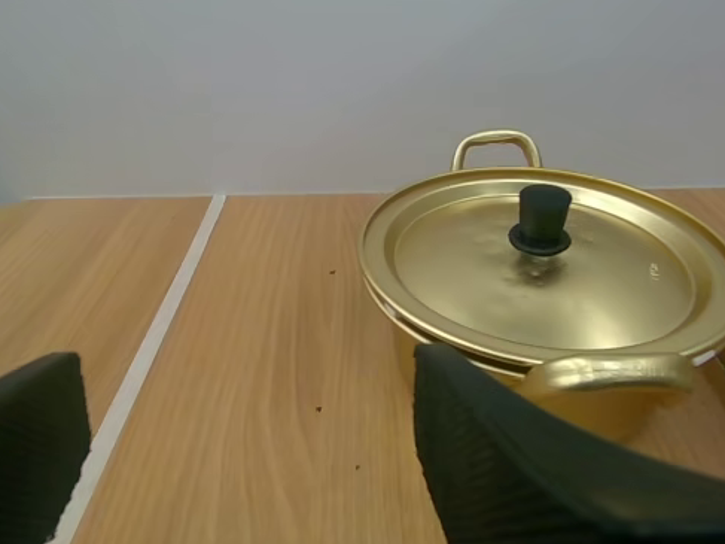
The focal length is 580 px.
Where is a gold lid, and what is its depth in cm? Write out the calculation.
Pixel: (645, 280)
Opposite edges: (392, 195), (718, 348)
Size in the image = √((718 - 392)² + (348 - 195)²) = 360 px
True size ≈ 17.0 cm
Depth = focal length · true size / size in the image = 580 · 17.0 / 360 = 27.4 cm
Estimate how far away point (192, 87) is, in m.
0.46
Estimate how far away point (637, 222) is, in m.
0.29
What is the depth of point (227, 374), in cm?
32.3
